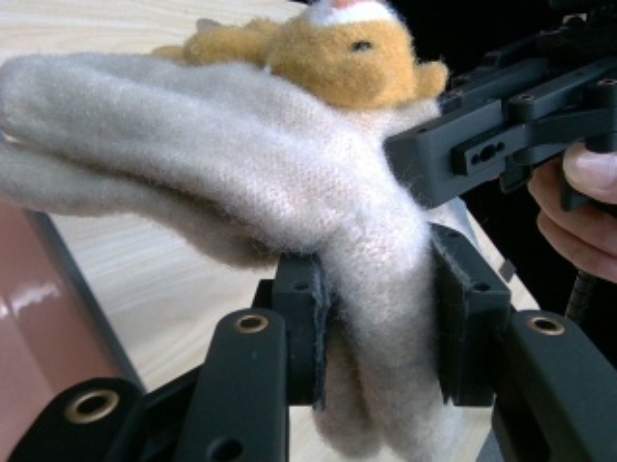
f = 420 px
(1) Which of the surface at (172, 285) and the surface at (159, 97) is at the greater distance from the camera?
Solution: The surface at (172, 285).
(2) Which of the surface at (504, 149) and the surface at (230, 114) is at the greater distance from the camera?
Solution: The surface at (504, 149).
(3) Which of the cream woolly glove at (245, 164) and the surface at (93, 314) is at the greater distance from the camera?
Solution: The surface at (93, 314).
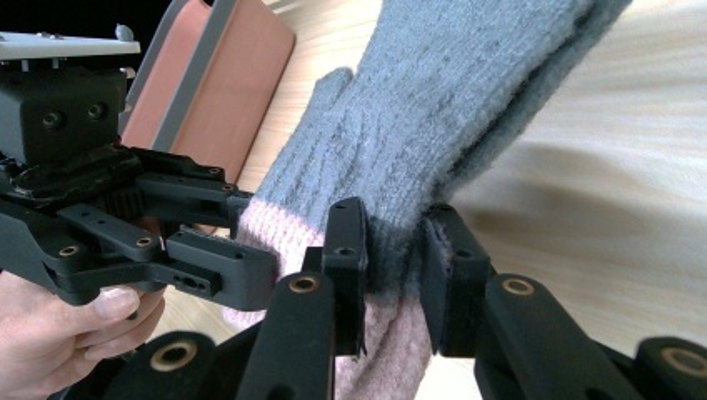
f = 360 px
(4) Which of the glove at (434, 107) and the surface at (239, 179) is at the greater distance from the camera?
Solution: The surface at (239, 179).
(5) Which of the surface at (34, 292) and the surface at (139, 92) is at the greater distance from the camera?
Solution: The surface at (139, 92).
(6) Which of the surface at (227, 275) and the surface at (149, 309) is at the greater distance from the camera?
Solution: The surface at (149, 309).
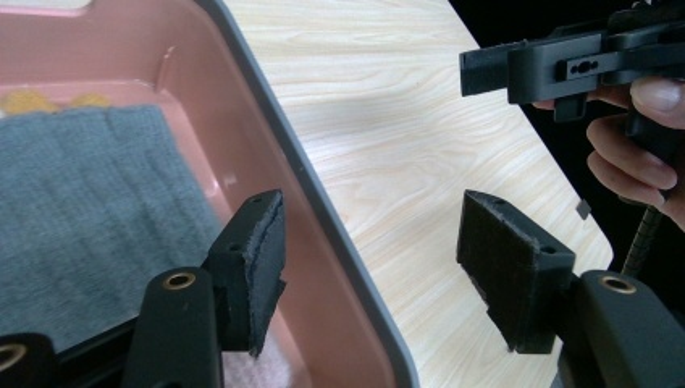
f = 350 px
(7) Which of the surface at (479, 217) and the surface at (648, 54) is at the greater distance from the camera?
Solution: The surface at (648, 54).
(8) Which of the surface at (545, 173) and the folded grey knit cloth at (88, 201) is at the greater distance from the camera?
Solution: The surface at (545, 173).
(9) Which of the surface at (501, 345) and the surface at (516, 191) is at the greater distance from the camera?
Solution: The surface at (516, 191).
